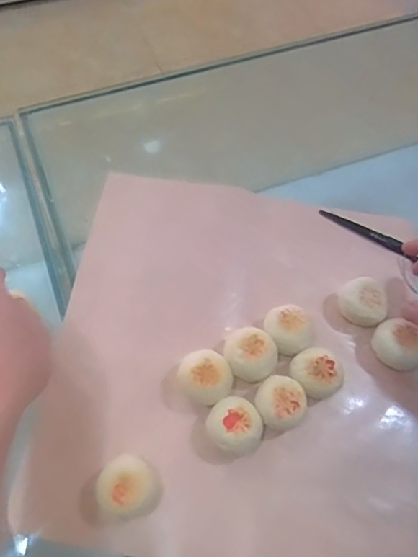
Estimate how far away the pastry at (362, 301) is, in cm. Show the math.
Edges: (337, 301), (387, 301)
Physical size ≈ 5.1 cm
Apparent size = 387 - 337 = 50 px
Focal length ≈ 490 px
Depth = focal length * physical size / apparent size = 490 * 5.1 / 50 = 50.0 cm
